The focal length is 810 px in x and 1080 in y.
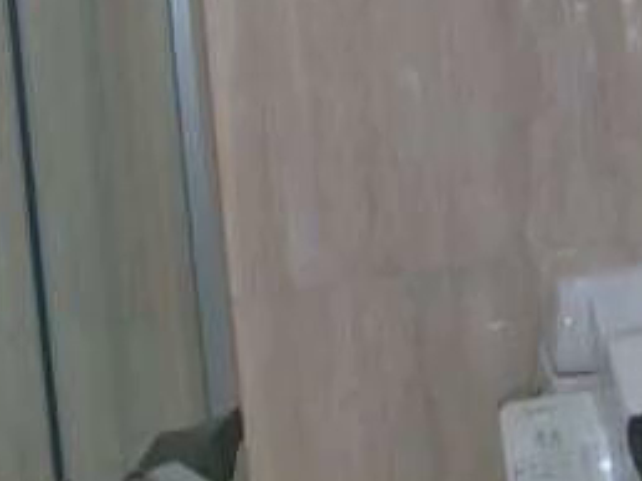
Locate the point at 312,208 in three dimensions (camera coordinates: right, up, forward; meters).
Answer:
(-0.011, 0.031, 0.984)

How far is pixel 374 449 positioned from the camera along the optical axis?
3.181 feet

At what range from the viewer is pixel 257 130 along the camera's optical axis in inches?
39.03

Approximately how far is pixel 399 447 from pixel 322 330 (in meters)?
0.14

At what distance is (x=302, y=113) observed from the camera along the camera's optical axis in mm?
984

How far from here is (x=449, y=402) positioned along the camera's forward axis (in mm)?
958

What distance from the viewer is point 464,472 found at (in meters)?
0.95

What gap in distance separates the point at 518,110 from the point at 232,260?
1.220 ft

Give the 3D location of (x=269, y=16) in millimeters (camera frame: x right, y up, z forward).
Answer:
(-63, 206, 987)

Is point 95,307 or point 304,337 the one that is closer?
point 95,307

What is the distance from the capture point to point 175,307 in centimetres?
90.9

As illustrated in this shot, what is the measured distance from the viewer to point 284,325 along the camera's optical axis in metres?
0.99

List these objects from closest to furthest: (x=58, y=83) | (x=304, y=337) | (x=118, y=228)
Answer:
(x=58, y=83), (x=118, y=228), (x=304, y=337)

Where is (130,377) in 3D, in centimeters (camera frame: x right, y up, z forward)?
(-18.4, -9.8, 81.2)

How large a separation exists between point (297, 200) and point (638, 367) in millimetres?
477

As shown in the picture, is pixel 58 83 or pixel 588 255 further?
pixel 588 255

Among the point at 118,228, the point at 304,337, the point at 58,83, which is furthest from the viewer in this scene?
the point at 304,337

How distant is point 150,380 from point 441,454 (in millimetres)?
342

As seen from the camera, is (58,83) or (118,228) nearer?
(58,83)

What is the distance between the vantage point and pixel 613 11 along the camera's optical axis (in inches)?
36.57

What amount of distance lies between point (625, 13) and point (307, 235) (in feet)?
1.42

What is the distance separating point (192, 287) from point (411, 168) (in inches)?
10.86

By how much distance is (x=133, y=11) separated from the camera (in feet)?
2.91
